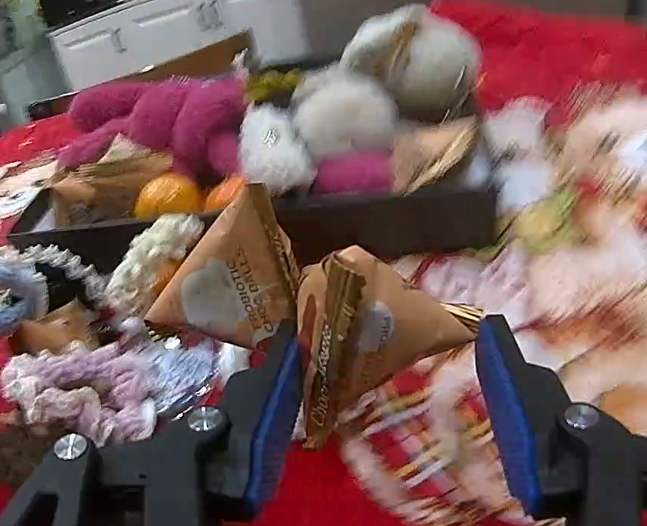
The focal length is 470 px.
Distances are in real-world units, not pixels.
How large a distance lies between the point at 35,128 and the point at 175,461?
0.673m

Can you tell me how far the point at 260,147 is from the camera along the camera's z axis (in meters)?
0.220

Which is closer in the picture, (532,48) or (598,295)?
(598,295)

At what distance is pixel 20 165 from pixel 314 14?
0.930m

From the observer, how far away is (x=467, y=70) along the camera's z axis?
24.9 centimetres

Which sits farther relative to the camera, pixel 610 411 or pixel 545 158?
pixel 545 158

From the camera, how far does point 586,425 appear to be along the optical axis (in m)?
0.068

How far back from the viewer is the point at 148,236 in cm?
19.6

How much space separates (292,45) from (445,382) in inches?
66.20

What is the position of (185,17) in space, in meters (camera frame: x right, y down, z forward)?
(-0.572, -0.932, 1.589)

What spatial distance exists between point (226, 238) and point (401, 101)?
0.587ft

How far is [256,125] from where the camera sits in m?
0.236

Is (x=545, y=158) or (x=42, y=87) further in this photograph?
(x=42, y=87)

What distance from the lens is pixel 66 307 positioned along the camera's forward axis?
223 millimetres

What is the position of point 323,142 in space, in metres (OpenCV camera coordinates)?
(-0.001, -0.061, 0.230)

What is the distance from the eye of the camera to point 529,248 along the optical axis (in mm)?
206

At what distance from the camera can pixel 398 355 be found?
0.113 meters
